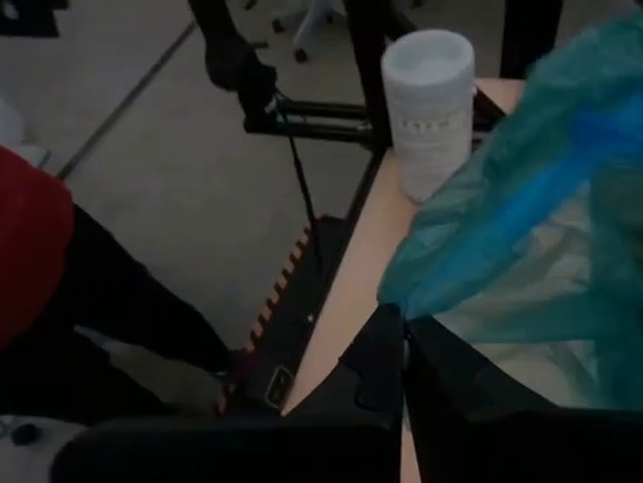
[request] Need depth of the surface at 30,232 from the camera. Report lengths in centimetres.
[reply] 75.6 cm
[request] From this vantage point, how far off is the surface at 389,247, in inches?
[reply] 24.8 in
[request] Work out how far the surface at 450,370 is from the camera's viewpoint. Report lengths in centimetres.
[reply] 6.6 cm
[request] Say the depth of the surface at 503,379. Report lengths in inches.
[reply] 2.5 in
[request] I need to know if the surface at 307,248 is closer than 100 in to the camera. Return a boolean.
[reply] True
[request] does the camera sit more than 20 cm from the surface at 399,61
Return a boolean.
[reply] True
